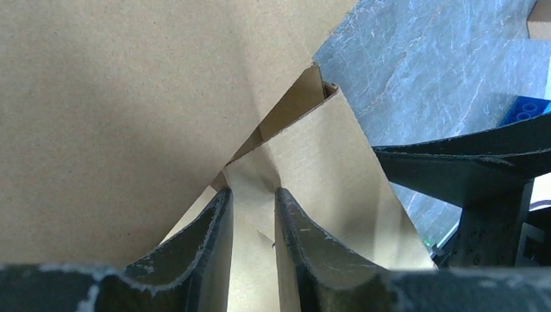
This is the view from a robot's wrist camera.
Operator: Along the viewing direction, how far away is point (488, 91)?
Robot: Roughly 38.7 centimetres
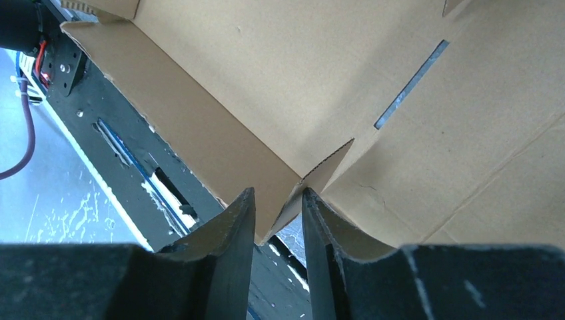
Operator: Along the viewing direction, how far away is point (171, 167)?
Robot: Roughly 27.2 centimetres
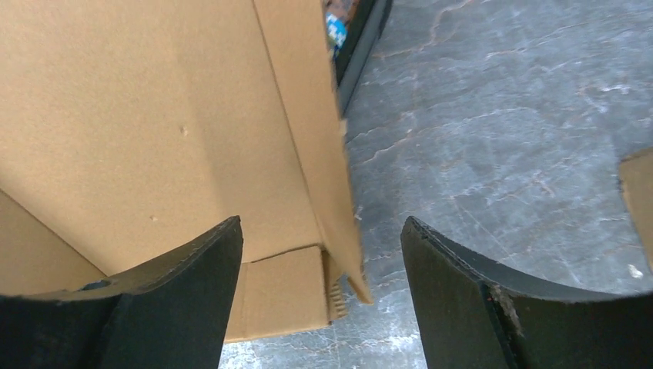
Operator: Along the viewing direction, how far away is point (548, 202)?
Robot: Roughly 25.6 centimetres
